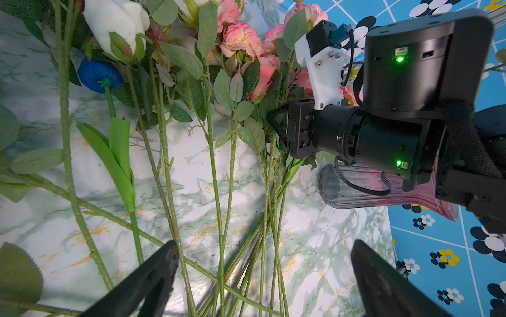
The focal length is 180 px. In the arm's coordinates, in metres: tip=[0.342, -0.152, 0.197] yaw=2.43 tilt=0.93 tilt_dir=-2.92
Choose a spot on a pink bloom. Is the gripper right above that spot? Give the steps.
Pink bloom: pixel (275, 34)
Where the gripper would land: (177, 217)
Gap right in the image ≈ 0.116 m
Gap up in the image ≈ 0.281 m
Image right, in the arm's axes = (cos(yaw), sin(yaw)) = (cos(2.43), sin(2.43)) = (-0.757, 0.653)
Image up, in the arm's axes = (-sin(yaw), cos(yaw)) = (-0.653, -0.757)
Move = gap right · image right + gap up · image up = 0.116 · (-0.757, 0.653) + 0.281 · (-0.653, -0.757) = (-0.271, -0.137) m
New position = tip + move = (0.342, -0.152) + (-0.271, -0.137) = (0.071, -0.289) m
Length of the move = √((-0.271)² + (-0.137)²) = 0.304 m
Lined up (within 0.02 m)? 0.304 ≥ 0.02, so no
